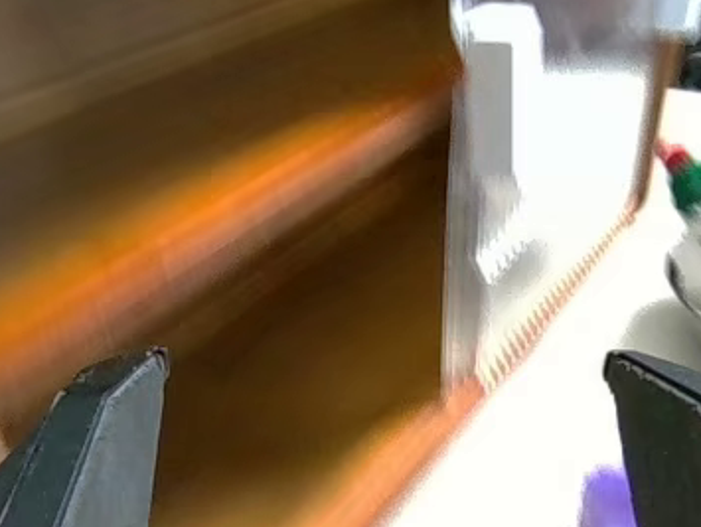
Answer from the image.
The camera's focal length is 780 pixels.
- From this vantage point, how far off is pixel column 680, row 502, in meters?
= 0.089
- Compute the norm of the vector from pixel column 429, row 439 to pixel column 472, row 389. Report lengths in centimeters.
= 4.4
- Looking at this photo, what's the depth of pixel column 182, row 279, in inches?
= 8.1
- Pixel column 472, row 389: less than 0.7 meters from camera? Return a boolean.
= true
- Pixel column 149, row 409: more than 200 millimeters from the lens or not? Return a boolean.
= false
